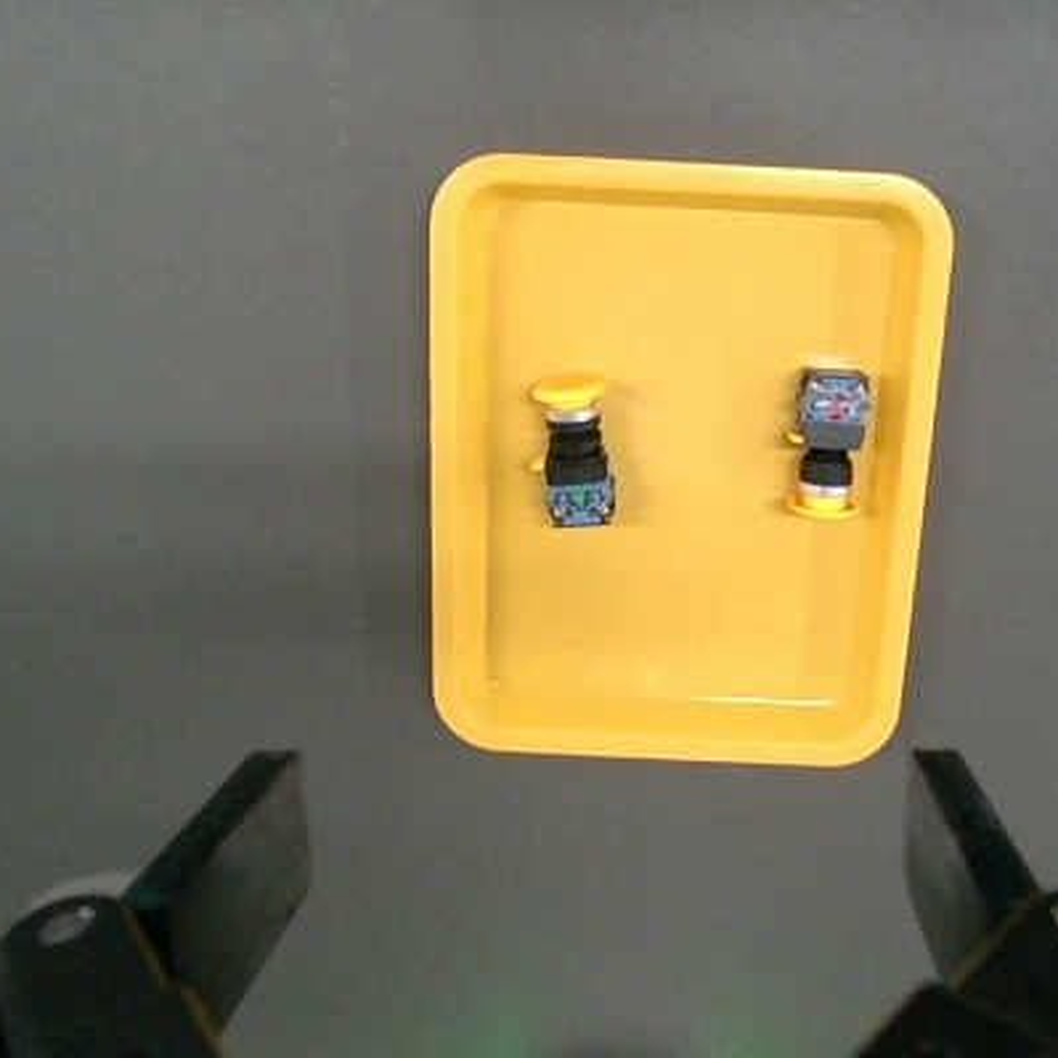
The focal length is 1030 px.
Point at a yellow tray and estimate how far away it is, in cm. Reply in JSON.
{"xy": [719, 627], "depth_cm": 59.9}
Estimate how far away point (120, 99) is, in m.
0.54
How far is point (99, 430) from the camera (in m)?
0.58
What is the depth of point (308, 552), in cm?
59.4
